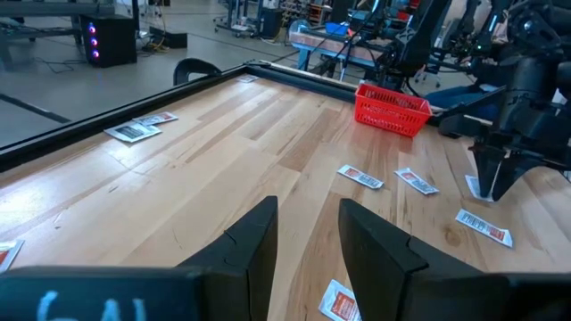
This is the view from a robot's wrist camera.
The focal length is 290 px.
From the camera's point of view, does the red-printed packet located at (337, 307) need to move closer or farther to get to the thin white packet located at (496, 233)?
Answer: farther
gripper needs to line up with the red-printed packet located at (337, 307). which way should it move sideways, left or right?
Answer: right
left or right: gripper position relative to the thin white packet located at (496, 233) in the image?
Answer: left
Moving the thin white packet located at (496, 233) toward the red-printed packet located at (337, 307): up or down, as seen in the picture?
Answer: down
